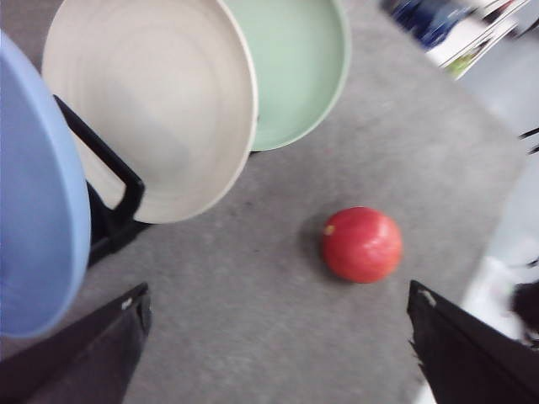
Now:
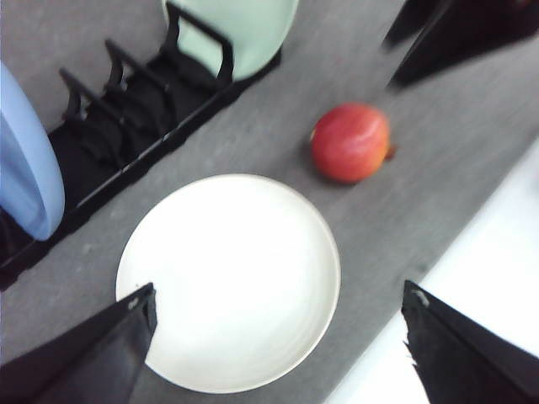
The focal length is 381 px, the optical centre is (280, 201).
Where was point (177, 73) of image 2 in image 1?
hidden
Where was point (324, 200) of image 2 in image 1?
[329, 296]
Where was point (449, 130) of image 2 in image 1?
[424, 236]
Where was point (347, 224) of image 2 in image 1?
[352, 325]
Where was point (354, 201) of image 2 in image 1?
[355, 300]
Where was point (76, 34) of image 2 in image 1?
[40, 45]
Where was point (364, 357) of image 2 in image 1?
out of view
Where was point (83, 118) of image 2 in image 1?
hidden
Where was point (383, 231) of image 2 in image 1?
[384, 335]
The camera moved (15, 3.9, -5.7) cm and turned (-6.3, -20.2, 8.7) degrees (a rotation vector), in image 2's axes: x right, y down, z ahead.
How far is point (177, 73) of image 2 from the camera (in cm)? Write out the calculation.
Same point in image 1: hidden, so can't triangulate
Estimated depth ≈ 49.0 cm
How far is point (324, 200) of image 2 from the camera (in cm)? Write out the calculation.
Same point in image 1: (329, 296)
Lens distortion: small
With the camera's turn undone = (329, 296) rotated by (6.3, 20.2, -8.7) degrees = (488, 241)
Disparity in x = 488 - 324 = 164 px
Pixels from centre = 488 - 280 = 208 px
Depth = (focal length · move right - pixels from centre · move ahead) / disparity = (381 · 15 - 208 · (-5.7)) / 164 = (5715 - (-1185.6)) / 164 = 6900.6 / 164 = 42.1 cm
